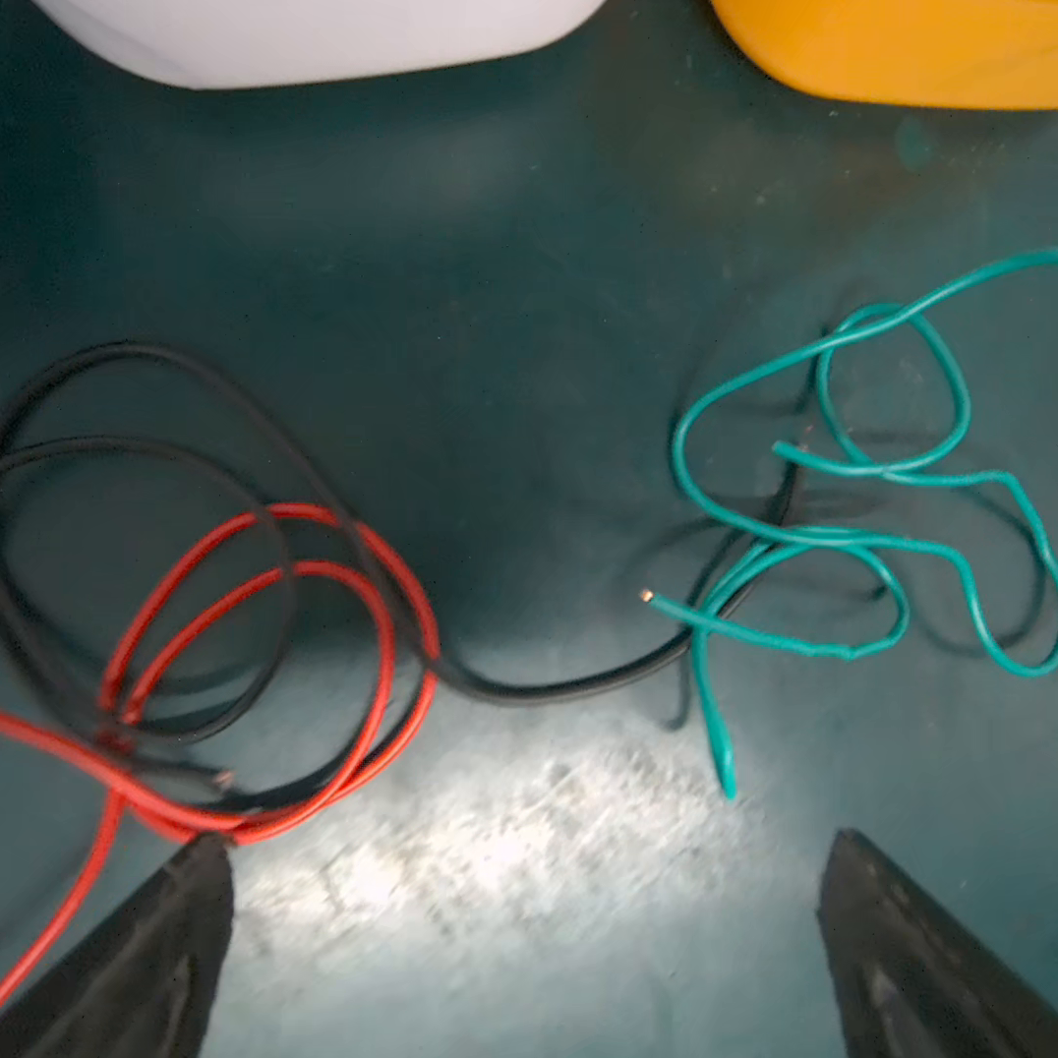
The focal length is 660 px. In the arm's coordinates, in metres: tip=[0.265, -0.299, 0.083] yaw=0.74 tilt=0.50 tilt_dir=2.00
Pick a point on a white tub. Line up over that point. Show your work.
White tub: pixel (202, 9)
Going straight down, the gripper lands at: (463, 720)
Error right in the picture ≈ -0.051 m
Error up in the picture ≈ 0.135 m
Picture right, in the arm's axes = (cos(yaw), sin(yaw)) = (cos(0.74), sin(0.74)) = (0.738, 0.674)
Picture up, in the arm's axes = (-sin(yaw), cos(yaw)) = (-0.674, 0.738)
Move = error right × picture right + error up × picture up = -0.051 × (0.738, 0.674) + 0.135 × (-0.674, 0.738) = (-0.129, 0.065) m
Target = tip + move = (0.265, -0.299) + (-0.129, 0.065) = (0.136, -0.234) m
Length of the move = √((-0.129)² + 0.065²) = 0.144 m
Lined up already (within 0.02 m)? 0.144 ≥ 0.02, so no
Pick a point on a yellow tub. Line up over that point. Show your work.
Yellow tub: pixel (969, 21)
Going straight down, the gripper lands at: (463, 720)
Error right in the picture ≈ 0.100 m
Error up in the picture ≈ 0.143 m
Picture right, in the arm's axes = (cos(yaw), sin(yaw)) = (cos(0.74), sin(0.74)) = (0.738, 0.674)
Picture up, in the arm's axes = (-sin(yaw), cos(yaw)) = (-0.674, 0.738)
Move = error right × picture right + error up × picture up = 0.100 × (0.738, 0.674) + 0.143 × (-0.674, 0.738) = (-0.023, 0.173) m
Target = tip + move = (0.265, -0.299) + (-0.023, 0.173) = (0.242, -0.126) m
Length of the move = √((-0.023)² + 0.173²) = 0.175 m
Lined up already (within 0.02 m)? 0.175 ≥ 0.02, so no
